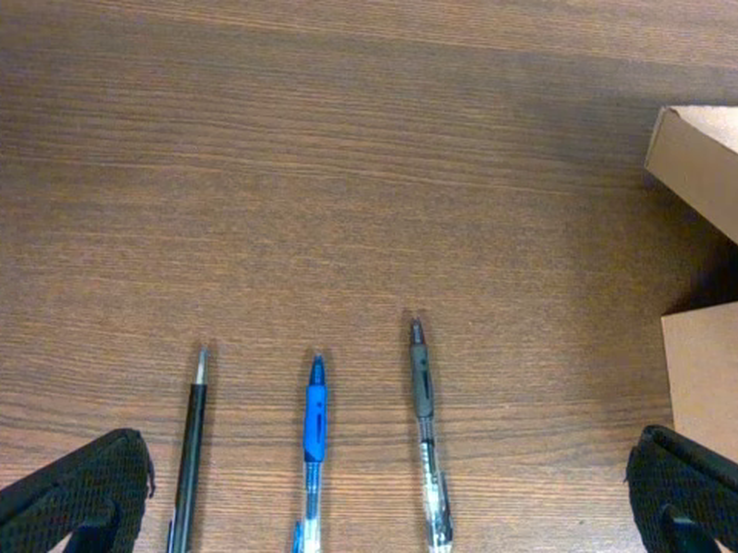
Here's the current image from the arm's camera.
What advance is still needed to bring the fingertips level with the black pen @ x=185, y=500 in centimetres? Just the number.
11
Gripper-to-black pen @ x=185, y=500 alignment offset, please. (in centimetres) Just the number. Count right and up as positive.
-11, -15
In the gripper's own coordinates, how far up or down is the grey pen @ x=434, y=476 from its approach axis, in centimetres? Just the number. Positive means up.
-15
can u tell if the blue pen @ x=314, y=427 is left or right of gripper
left
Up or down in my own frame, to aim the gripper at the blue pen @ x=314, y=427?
down
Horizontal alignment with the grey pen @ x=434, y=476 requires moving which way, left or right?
right
